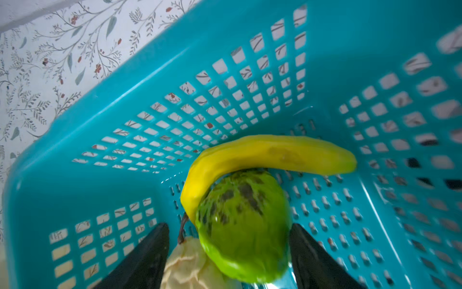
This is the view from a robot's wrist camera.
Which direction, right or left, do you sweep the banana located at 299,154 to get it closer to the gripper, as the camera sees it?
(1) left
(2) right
1
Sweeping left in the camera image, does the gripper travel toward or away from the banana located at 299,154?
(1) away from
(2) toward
1
